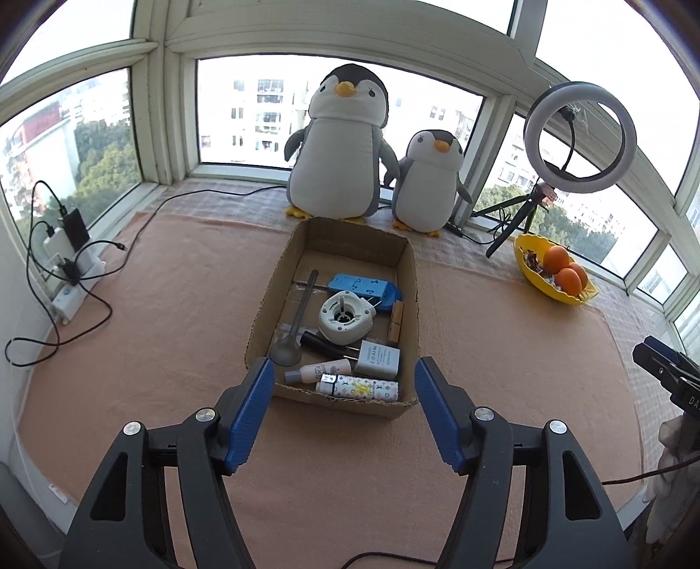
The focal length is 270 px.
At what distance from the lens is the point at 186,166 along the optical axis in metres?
0.533

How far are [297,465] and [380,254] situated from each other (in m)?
0.321

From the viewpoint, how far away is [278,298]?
32.4 cm

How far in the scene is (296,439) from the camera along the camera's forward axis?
0.801 feet

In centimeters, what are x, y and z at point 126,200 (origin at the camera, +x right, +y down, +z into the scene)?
(-49.0, -20.3, 42.8)

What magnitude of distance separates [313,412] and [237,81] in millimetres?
641

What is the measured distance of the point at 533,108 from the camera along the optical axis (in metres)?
0.277

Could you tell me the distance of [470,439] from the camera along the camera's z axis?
6.6 centimetres

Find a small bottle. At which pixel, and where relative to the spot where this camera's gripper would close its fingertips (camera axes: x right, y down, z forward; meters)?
[319, 372], offset (-0.027, 0.049, 0.141)

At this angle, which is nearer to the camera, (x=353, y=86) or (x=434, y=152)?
(x=353, y=86)

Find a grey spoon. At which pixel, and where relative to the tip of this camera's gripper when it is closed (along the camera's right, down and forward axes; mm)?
(294,326), offset (-62, 7, 191)

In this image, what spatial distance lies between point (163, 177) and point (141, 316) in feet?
1.347

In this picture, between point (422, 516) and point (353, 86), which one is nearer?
point (422, 516)

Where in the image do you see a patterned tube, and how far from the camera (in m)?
(358, 387), 0.259 m

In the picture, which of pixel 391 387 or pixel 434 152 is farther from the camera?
pixel 434 152

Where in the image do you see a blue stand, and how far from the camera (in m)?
(361, 286), 0.362 m

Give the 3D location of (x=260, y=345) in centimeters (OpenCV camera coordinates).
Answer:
(-9.0, 5.6, 26.9)

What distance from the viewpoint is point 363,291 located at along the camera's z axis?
35.2 centimetres

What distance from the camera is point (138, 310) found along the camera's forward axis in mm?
301

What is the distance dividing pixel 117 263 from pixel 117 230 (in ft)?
0.356

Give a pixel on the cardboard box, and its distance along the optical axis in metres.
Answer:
(407,280), 0.370 metres

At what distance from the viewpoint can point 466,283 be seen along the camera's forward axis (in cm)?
45.0

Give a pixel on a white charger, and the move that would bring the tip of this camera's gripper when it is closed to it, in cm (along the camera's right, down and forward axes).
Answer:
(378, 360), offset (3.7, 4.0, 15.8)
